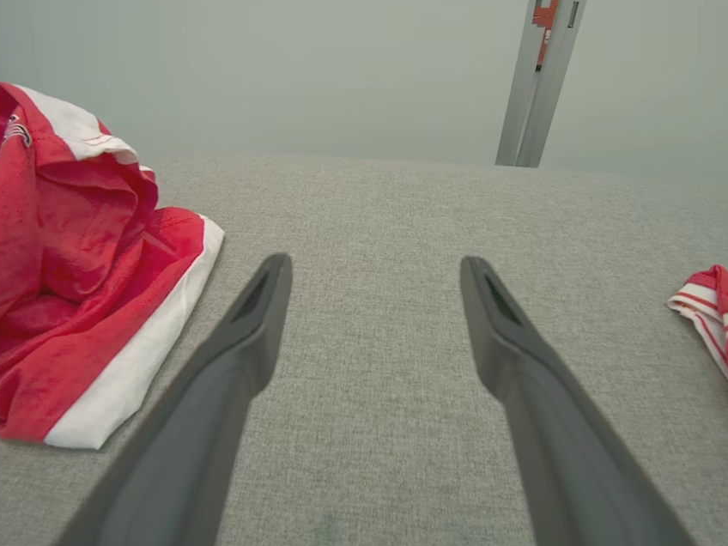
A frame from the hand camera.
Weighing the vertical metal post seen at <543, 62> against the point at <216, 385> for camera distance, the nearer is the point at <216, 385>.
As the crow flies, the point at <657, 102> to the vertical metal post seen at <543, 62> is 7.9 in.
The z-distance from the camera to the point at <537, 257> is 11.4 in.
The nearer to the camera, of the point at <426, 19> and the point at <666, 263>, is the point at <666, 263>.
In this image, the depth of the point at <212, 257> is roughly 10.7 in.
Relative to the camera, the point at <362, 258> sits at a depth of 11.2 in.
